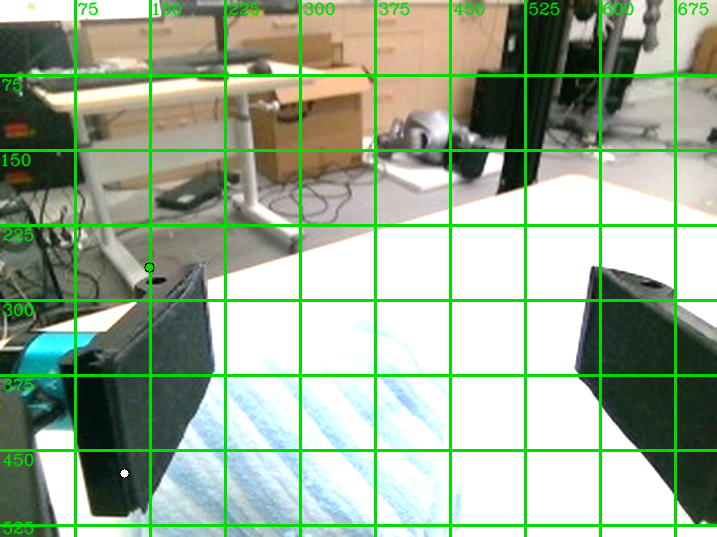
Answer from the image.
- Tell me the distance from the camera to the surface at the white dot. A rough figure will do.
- 6cm.
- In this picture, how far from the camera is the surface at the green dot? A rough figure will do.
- 171cm.
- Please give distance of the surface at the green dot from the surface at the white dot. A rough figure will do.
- 179cm.
